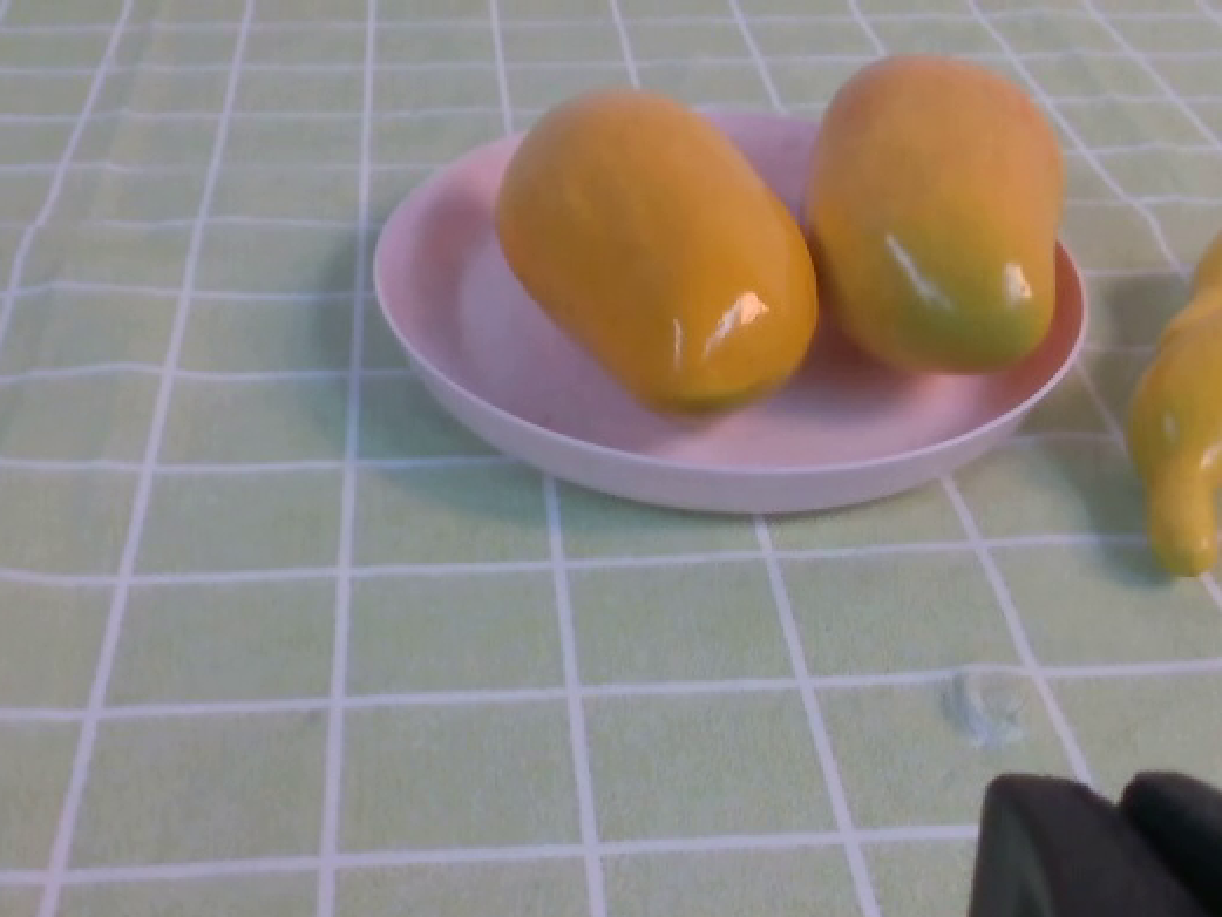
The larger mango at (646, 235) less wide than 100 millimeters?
Yes.
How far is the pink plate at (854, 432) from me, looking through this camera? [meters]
Roughly 0.35 meters.
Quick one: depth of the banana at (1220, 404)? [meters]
Roughly 0.32 meters.
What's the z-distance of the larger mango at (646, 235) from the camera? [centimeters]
Roughly 33 centimeters.
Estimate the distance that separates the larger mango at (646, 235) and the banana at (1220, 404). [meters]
Roughly 0.13 meters.
